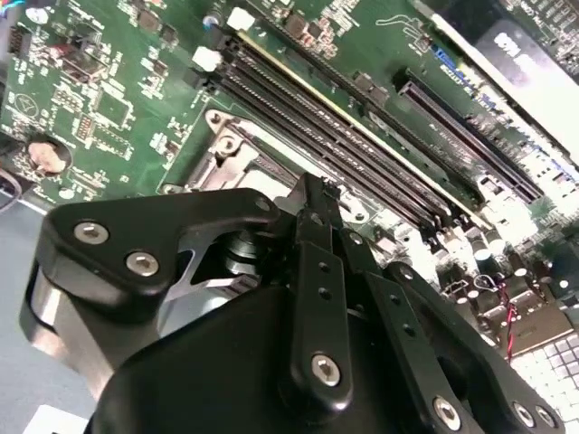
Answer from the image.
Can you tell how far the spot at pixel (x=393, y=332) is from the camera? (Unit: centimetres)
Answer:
7.9 cm
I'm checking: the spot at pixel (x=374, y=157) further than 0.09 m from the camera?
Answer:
yes
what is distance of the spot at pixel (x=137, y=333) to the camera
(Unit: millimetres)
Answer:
70 mm
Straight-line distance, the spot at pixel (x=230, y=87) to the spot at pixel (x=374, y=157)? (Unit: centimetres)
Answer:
7.7 cm
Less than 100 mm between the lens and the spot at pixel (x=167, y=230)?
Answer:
yes
